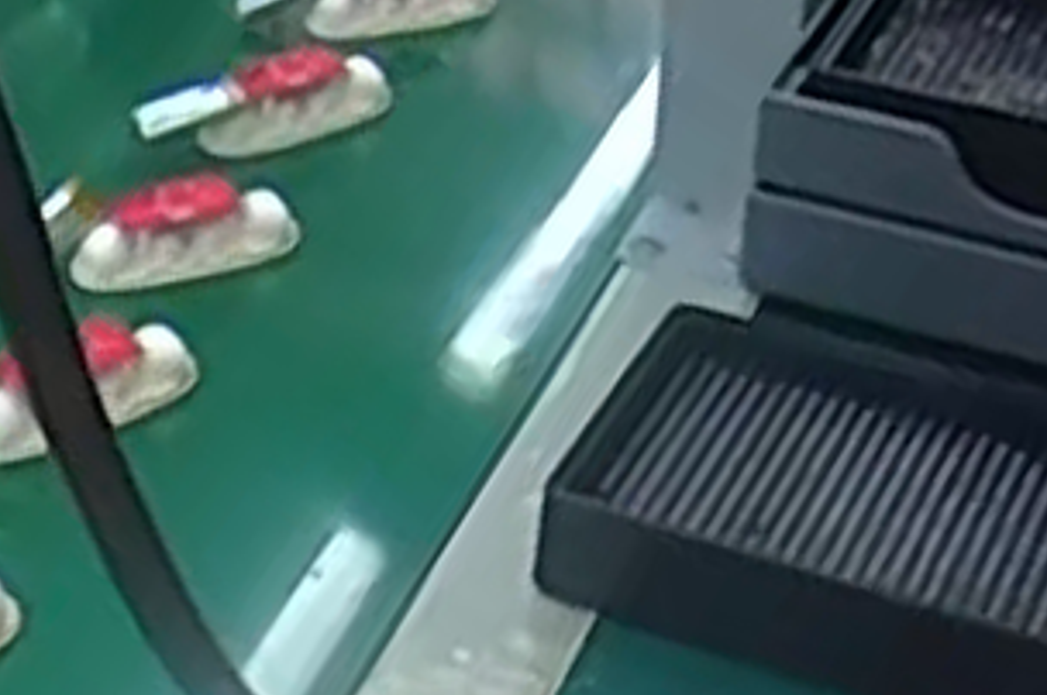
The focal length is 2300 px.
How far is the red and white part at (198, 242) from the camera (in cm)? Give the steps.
Opposite edges: (66, 264), (295, 216)
Actual size: about 6.8 cm
Apparent size = sqrt((295 - 66)^2 + (264 - 216)^2) = 234 px
Distance = focal length * actual size / apparent size = 2300 * 6.8 / 234 = 66.8 cm
